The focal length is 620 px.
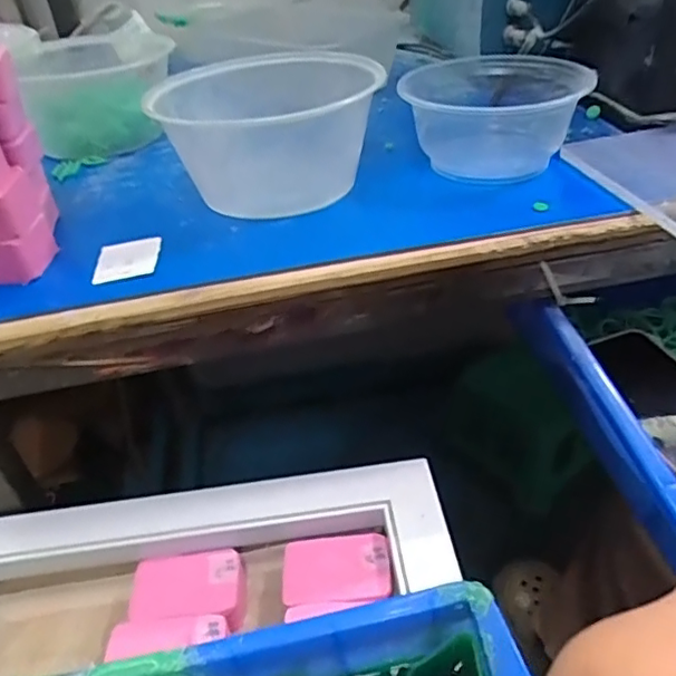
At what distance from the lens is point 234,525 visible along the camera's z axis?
0.425 metres

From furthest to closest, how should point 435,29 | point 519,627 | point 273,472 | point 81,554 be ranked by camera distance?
point 273,472
point 519,627
point 435,29
point 81,554

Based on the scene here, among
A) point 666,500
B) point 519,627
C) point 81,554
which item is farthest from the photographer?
point 519,627

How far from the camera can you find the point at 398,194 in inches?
18.37

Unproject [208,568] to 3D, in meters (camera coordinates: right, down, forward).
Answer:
(-0.087, 0.155, 0.418)

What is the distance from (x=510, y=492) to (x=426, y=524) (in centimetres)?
99.4

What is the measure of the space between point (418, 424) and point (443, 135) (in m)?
1.003

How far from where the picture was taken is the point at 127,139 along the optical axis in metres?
0.553

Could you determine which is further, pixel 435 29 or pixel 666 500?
pixel 435 29

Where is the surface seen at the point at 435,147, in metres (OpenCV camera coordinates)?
(0.073, -0.143, 0.468)

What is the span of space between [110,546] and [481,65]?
1.532 ft

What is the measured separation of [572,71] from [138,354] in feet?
1.231

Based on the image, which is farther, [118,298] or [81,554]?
[81,554]

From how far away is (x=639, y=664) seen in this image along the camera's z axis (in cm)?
16.5

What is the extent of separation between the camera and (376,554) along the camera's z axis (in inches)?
16.20

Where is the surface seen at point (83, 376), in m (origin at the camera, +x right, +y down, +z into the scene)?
(-0.159, 0.024, 0.387)

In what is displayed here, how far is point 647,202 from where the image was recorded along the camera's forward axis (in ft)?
1.320

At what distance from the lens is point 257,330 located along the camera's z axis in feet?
1.286

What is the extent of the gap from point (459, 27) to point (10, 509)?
0.604 m

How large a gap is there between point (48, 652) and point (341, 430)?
1.062 metres

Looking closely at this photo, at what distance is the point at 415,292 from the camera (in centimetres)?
39.7

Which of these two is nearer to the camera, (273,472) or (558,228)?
(558,228)

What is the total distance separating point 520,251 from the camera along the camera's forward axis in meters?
0.390
